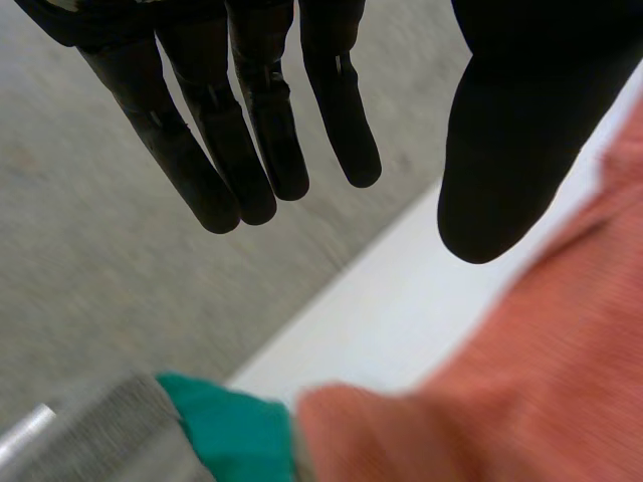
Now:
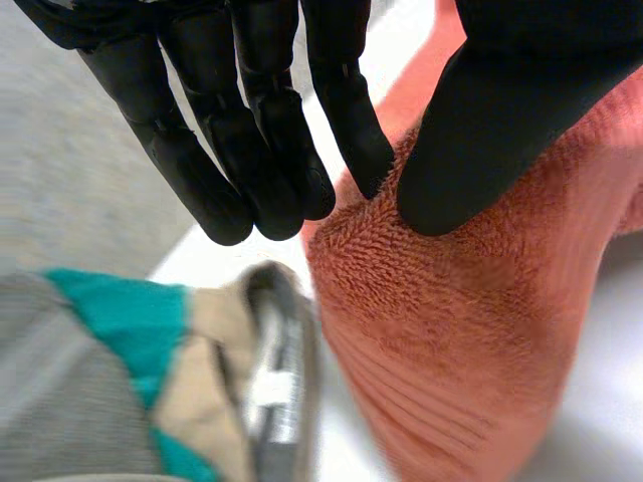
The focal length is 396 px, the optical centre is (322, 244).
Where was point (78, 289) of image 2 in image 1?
[183, 399]
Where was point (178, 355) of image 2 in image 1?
out of view
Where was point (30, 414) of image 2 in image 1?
out of view
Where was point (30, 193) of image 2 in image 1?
[138, 284]
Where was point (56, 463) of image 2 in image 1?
out of view
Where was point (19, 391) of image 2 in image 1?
out of view
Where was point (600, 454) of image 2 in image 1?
out of view
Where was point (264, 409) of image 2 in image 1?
out of view
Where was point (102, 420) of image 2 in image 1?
out of view
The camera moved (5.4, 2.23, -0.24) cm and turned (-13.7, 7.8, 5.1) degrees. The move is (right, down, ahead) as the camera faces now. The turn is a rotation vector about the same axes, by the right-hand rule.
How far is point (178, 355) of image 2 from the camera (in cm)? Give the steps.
Match in image 1: out of view, so can't triangulate
Depth ≈ 26.4 cm
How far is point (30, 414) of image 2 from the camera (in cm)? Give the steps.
Match in image 1: out of view, so can't triangulate
Depth ≈ 22.3 cm
